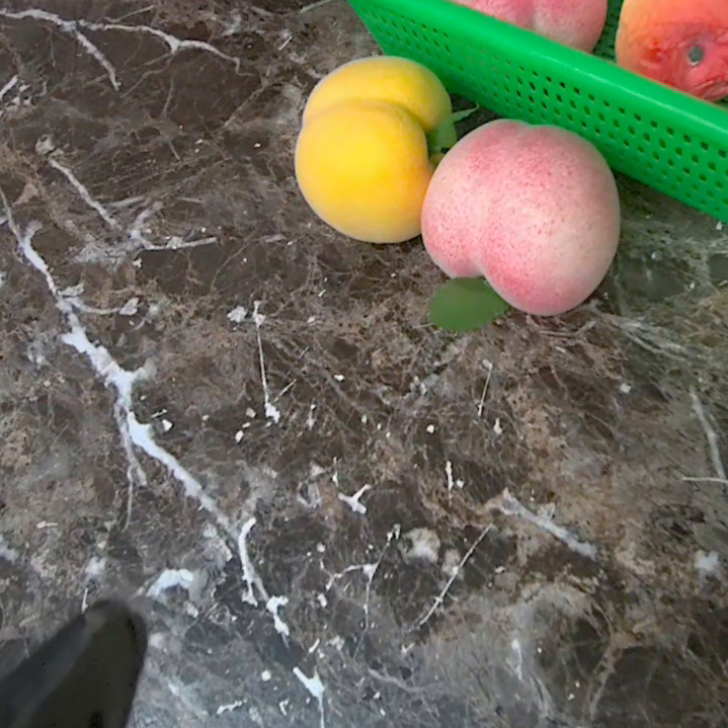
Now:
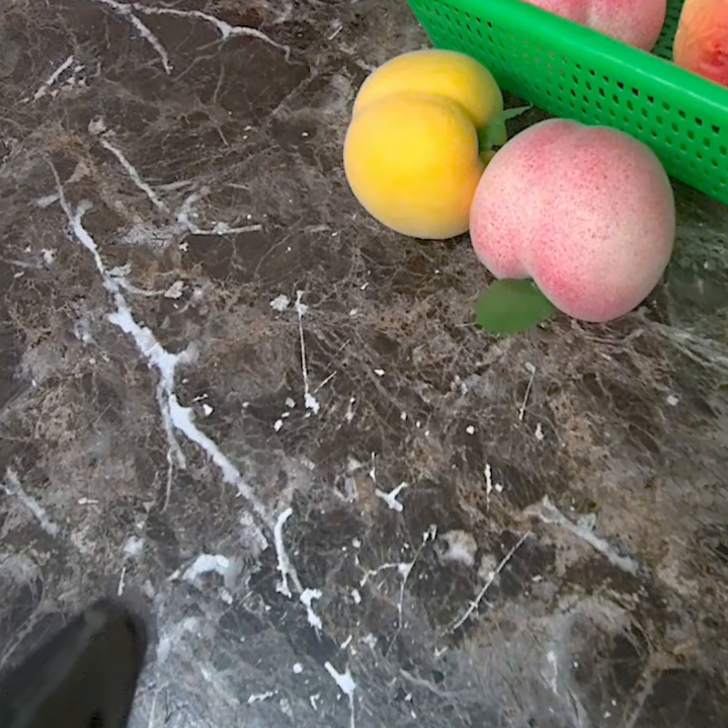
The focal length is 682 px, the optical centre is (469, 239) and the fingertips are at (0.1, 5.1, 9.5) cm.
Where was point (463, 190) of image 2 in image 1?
[414, 194]
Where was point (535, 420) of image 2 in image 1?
[493, 415]
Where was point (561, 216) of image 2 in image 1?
[508, 214]
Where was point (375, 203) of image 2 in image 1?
[328, 210]
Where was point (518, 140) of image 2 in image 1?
[466, 142]
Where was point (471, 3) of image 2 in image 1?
[416, 10]
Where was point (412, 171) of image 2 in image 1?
[363, 177]
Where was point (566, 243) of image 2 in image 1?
[514, 240]
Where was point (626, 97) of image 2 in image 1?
[568, 96]
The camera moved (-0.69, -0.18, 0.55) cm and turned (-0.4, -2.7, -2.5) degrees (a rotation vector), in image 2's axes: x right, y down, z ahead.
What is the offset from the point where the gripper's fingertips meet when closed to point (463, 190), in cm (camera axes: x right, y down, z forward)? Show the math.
Same point in image 1: (414, 194)
Lens distortion: small
Corrected for the turn = (414, 194) rotated by (0.4, 2.7, 2.5) degrees = (448, 188)
Shift in x = 448 - 463 = -15 px
Pixels from centre = 448 - 469 = -21 px
Depth = (focal length * move right - pixels from centre * move ahead) / shift = (682 * (-0.69) - (-21) * 0.55) / (-15) = (-470.58 - (-11.55)) / (-15) = -459.03 / (-15) = 30.6 cm
Right of the camera ~ -0.3 cm
Down from the camera ~ -2.0 cm
From the fingertips = (right, down, depth) - fingertips = (-0.3, -2.0, 30.6) - (0.1, 5.1, 9.5) = (-0.4, -7.1, 21.1) cm
Would the fingertips close on that exact spot? no
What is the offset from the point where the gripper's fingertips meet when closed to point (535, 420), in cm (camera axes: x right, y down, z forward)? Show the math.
Same point in image 1: (493, 415)
Lens distortion: small
Corrected for the turn = (493, 415) rotated by (0.4, 2.7, 2.5) degrees = (518, 412)
Shift in x = 518 - 535 = -17 px
Pixels from centre = 518 - 469 = 49 px
Depth = (focal length * move right - pixels from centre * move ahead) / shift = (682 * (-0.69) - 49 * 0.55) / (-17) = (-470.58 - 26.95) / (-17) = -497.53 / (-17) = 29.3 cm
Right of the camera ~ 2.8 cm
Down from the camera ~ 7.3 cm
From the fingertips = (right, down, depth) - fingertips = (2.8, 7.3, 29.3) - (0.1, 5.1, 9.5) = (2.7, 2.2, 19.8) cm
Would the fingertips close on that exact spot? no
